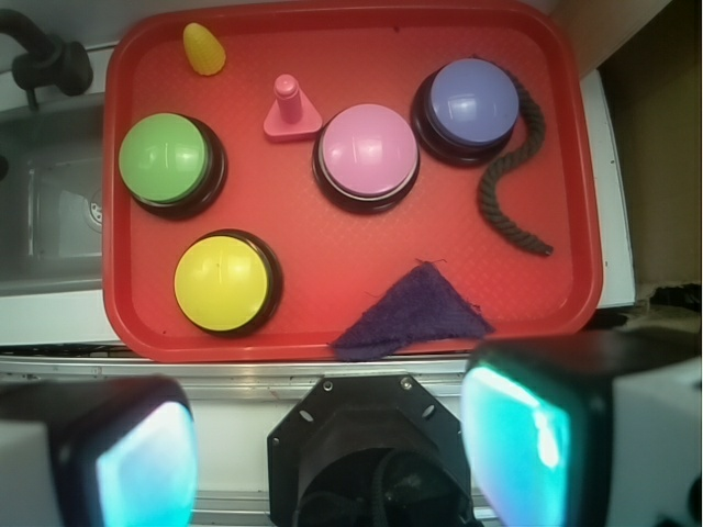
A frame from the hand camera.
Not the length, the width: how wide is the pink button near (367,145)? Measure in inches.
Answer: 2.8 in
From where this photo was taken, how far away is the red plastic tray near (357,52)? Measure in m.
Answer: 0.308 m
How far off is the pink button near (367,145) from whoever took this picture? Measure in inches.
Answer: 10.6 in
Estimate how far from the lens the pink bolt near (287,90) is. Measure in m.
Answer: 0.249 m
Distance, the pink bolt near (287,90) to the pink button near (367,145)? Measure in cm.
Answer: 6.9 cm
